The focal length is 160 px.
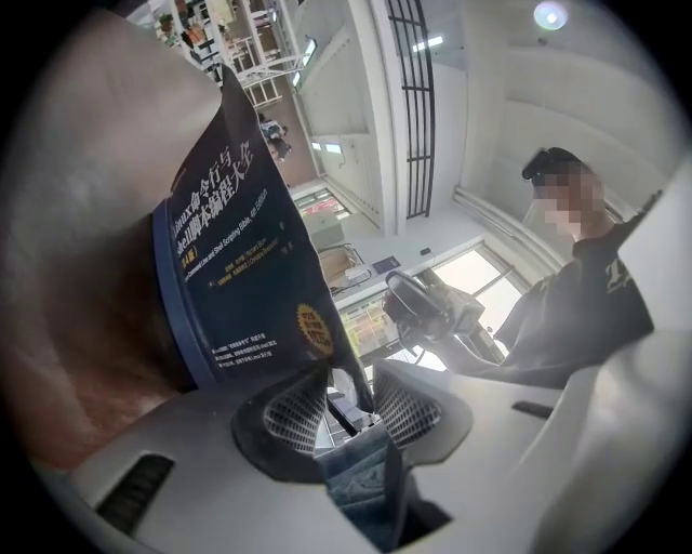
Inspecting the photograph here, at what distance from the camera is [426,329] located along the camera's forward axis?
11.09 inches

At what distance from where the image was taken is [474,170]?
297.9cm

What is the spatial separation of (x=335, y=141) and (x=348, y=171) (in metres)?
0.87

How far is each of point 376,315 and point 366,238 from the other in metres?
1.66

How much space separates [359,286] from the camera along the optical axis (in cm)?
270.2

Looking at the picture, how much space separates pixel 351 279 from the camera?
2.65 m

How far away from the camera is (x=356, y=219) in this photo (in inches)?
156.12

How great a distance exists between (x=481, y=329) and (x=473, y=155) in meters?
3.84

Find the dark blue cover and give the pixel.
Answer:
[238,249]

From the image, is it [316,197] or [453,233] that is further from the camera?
[316,197]

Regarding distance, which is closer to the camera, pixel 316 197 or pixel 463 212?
pixel 463 212

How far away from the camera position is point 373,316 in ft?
9.02

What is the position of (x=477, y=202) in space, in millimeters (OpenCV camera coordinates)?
(3105, -1848, 3140)

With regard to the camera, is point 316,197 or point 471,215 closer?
point 471,215

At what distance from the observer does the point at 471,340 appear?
6.838 ft

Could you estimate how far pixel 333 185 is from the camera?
5064 millimetres

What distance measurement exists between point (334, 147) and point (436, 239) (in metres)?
3.21

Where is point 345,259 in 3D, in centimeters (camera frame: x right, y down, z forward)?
(-7.9, -33.3, 277.1)
